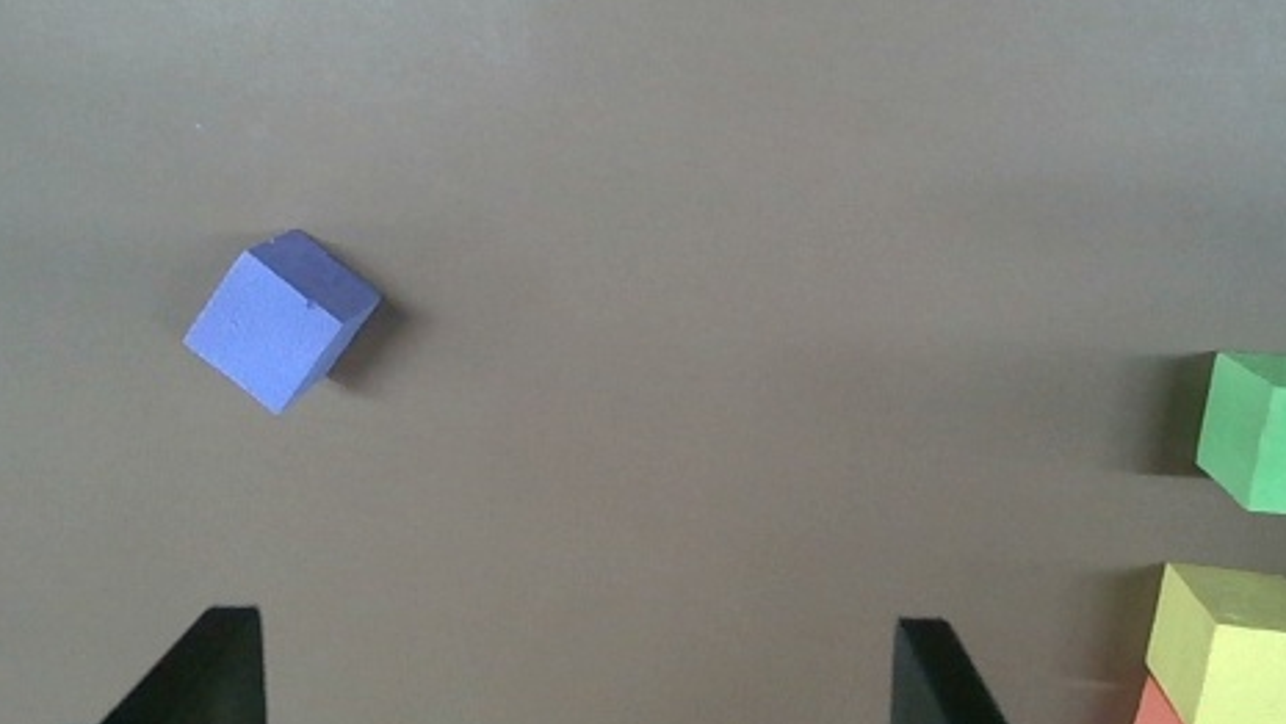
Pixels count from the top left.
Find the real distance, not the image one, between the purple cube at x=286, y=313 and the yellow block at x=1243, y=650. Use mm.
approx 475 mm
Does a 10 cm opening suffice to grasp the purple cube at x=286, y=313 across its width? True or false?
true
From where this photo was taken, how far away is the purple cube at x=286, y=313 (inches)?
I'd estimate 20.1 in.
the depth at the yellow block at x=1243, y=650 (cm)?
Estimated at 49.3 cm.
